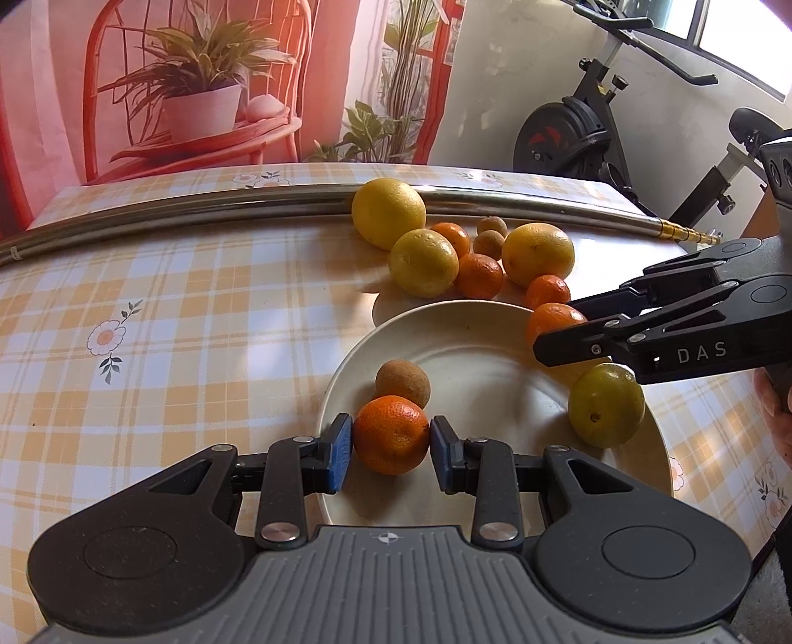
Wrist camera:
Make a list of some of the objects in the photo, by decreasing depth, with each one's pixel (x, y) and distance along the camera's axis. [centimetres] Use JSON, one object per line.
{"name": "black exercise bike", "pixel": [577, 136], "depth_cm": 100.3}
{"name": "potted green plant", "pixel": [198, 76], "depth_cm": 41.3}
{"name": "brown round fruit", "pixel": [496, 224], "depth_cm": 31.1}
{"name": "brown round fruit", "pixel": [490, 243], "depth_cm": 29.5}
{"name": "brown round fruit", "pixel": [459, 238], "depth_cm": 27.0}
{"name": "yellow citrus fruit", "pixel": [383, 209], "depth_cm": 26.1}
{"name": "yellow citrus fruit", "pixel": [530, 251], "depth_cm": 25.8}
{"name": "brown round fruit", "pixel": [479, 276], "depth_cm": 25.2}
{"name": "yellow citrus fruit", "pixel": [422, 262], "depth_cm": 23.5}
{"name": "white plate", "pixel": [480, 368], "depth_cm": 21.9}
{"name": "brown round fruit", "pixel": [404, 379], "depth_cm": 17.2}
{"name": "yellow citrus fruit", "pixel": [606, 405], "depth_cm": 16.9}
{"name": "brown round fruit", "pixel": [390, 434], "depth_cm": 14.0}

